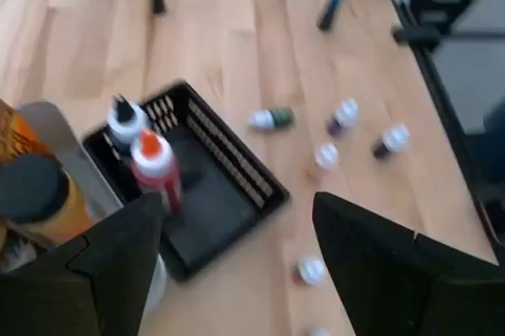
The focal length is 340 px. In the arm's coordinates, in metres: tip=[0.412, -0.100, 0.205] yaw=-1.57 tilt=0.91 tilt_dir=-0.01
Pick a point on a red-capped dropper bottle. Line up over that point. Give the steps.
Red-capped dropper bottle: pixel (153, 163)
Going straight down, the gripper lands at: (217, 304)
Gap right in the picture ~ -0.047 m
Gap up in the picture ~ 0.076 m
Picture right, in the arm's axes = (cos(yaw), sin(yaw)) = (cos(-1.57), sin(-1.57)) = (0.001, -1.000)
Picture up, in the arm's axes = (-sin(yaw), cos(yaw)) = (1.000, 0.001)
Move = gap right * picture right + gap up * picture up = -0.047 * (0.001, -1.000) + 0.076 * (1.000, 0.001) = (0.076, 0.047) m
New position = tip + move = (0.412, -0.100) + (0.076, 0.047) = (0.488, -0.053) m
Distance to move = sqrt(0.076**2 + 0.047**2) = 0.089 m
Lined up to begin with (within 0.02 m)? 0.089 >= 0.02, so no
